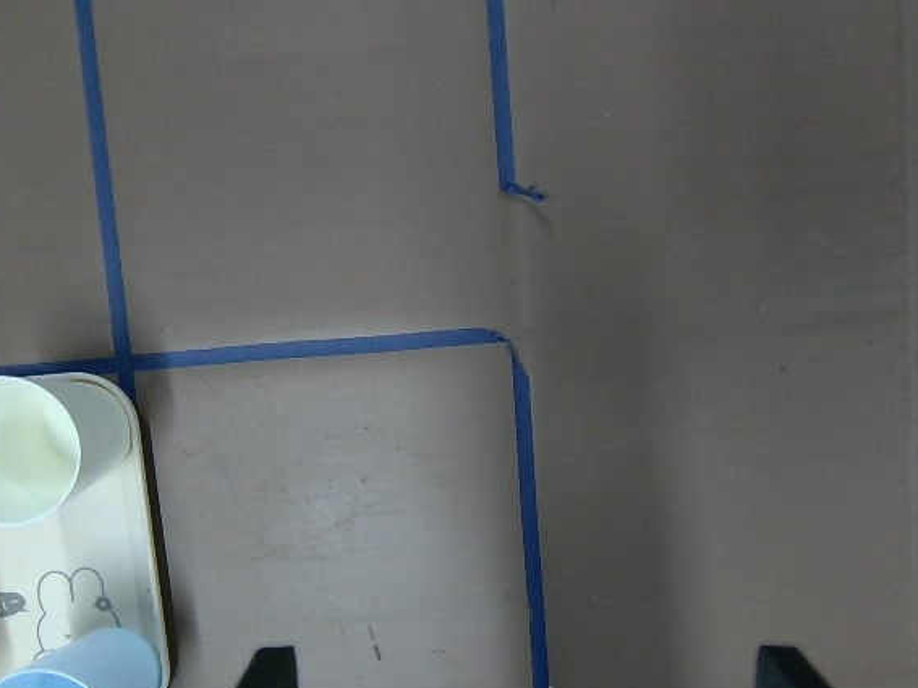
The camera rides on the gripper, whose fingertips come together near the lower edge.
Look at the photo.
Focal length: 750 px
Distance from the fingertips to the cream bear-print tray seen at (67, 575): 41 centimeters.
